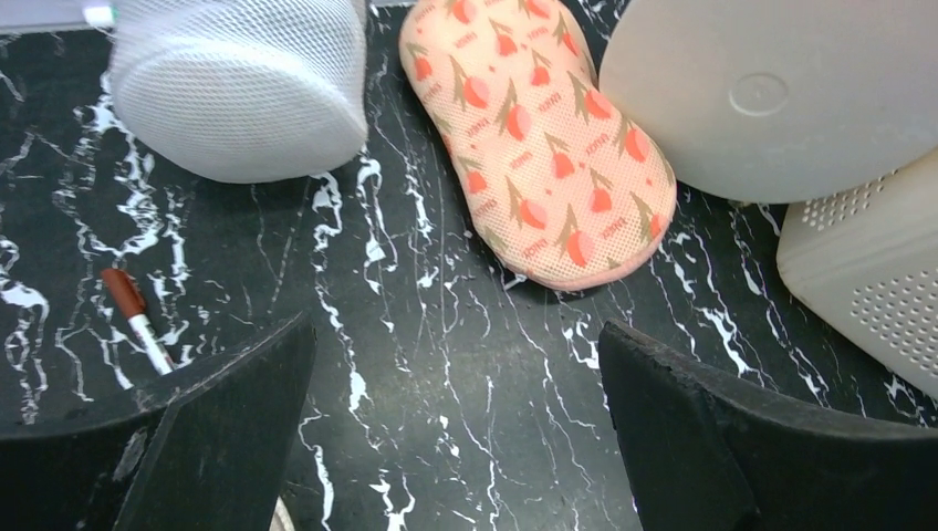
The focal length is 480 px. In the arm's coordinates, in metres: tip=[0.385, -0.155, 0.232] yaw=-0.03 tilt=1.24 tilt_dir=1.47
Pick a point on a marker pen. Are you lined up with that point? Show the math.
Marker pen: at (133, 316)
Where the gripper would land, going straight down: (397, 397)
Error right in the picture ≈ -0.186 m
Error up in the picture ≈ 0.048 m
Picture right, in the arm's axes = (cos(yaw), sin(yaw)) = (cos(-0.03), sin(-0.03)) = (1.000, -0.030)
Picture up, in the arm's axes = (-sin(yaw), cos(yaw)) = (0.030, 1.000)
Move = error right × picture right + error up × picture up = -0.186 × (1.000, -0.030) + 0.048 × (0.030, 1.000) = (-0.185, 0.054) m
Target = tip + move = (0.385, -0.155) + (-0.185, 0.054) = (0.200, -0.101) m
Distance to move = √((-0.185)² + 0.054²) = 0.193 m
Lined up (within 0.02 m)? 0.193 ≥ 0.02, so no
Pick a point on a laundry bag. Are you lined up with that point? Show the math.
Laundry bag: at (241, 97)
Where the gripper would land, going straight down: (397, 397)
Error right in the picture ≈ -0.106 m
Error up in the picture ≈ 0.150 m
Picture right, in the arm's axes = (cos(yaw), sin(yaw)) = (cos(-0.03), sin(-0.03)) = (1.000, -0.030)
Picture up, in the arm's axes = (-sin(yaw), cos(yaw)) = (0.030, 1.000)
Move = error right × picture right + error up × picture up = -0.106 × (1.000, -0.030) + 0.150 × (0.030, 1.000) = (-0.101, 0.153) m
Target = tip + move = (0.385, -0.155) + (-0.101, 0.153) = (0.284, -0.002) m
Distance to move = √((-0.101)² + 0.153²) = 0.183 m
Lined up (within 0.02 m)? 0.183 ≥ 0.02, so no
